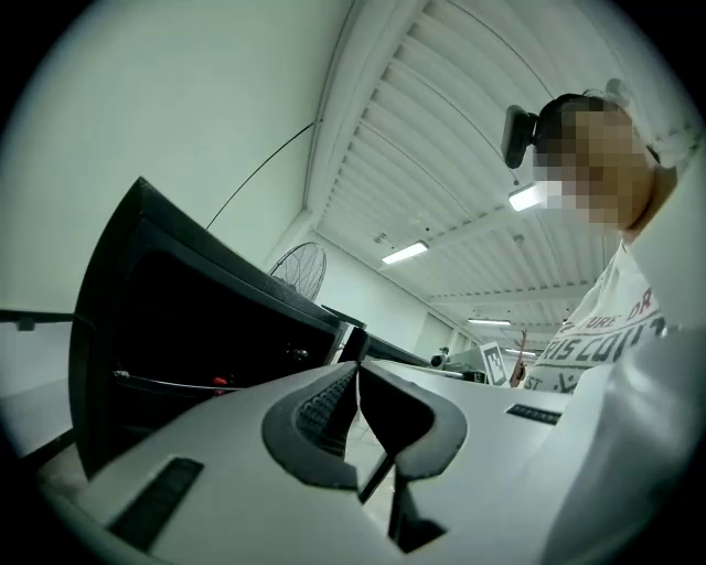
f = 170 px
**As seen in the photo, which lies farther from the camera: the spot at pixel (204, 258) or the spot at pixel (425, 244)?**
spot at pixel (425, 244)

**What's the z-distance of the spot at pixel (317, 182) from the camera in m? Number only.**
1.96

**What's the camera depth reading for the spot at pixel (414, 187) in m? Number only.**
1.75

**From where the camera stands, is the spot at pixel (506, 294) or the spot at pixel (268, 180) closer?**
spot at pixel (268, 180)

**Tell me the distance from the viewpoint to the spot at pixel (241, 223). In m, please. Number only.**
1.21

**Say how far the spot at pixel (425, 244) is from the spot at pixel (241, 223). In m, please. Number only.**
2.12

